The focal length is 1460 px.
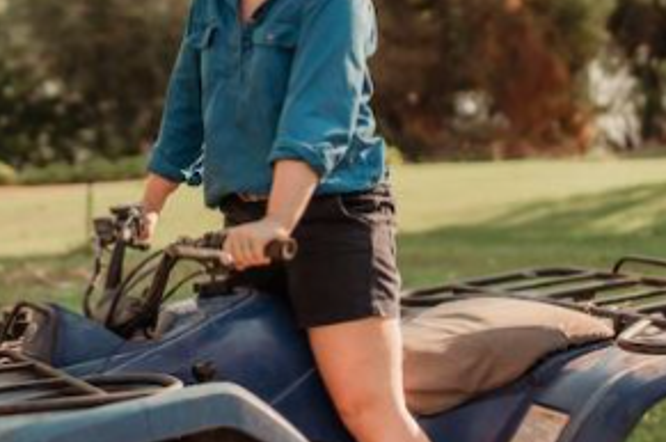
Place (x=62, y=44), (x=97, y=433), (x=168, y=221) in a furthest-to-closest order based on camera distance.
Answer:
(x=62, y=44)
(x=168, y=221)
(x=97, y=433)

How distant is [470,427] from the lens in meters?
3.90

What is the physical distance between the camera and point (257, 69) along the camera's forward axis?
357 centimetres

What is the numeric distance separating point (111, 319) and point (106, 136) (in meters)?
35.1

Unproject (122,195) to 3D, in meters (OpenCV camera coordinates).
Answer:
(-3.02, -0.35, 20.86)

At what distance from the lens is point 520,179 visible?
22.1m

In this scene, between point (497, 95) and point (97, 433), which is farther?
point (497, 95)

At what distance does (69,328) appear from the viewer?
3.49 m

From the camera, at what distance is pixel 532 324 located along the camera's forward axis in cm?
402

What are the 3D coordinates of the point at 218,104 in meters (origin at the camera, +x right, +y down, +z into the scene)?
(-0.29, -0.29, 3.64)

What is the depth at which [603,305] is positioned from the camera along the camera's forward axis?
4539 millimetres

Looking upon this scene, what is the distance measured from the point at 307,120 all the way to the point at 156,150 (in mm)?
785

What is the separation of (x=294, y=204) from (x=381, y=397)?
20.7 inches

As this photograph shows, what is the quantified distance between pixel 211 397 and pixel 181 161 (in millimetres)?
1099

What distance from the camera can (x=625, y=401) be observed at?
12.4 feet

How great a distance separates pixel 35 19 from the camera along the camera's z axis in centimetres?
3822

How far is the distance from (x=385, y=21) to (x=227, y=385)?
35.6 meters

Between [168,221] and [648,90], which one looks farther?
[648,90]

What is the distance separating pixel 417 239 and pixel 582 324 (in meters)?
11.2

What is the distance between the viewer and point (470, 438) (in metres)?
3.88

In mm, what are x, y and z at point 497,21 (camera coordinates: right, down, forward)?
(4400, -5339, 39432)

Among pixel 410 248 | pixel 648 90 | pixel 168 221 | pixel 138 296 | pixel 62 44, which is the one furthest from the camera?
pixel 648 90

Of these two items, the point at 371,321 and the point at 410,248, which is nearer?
the point at 371,321
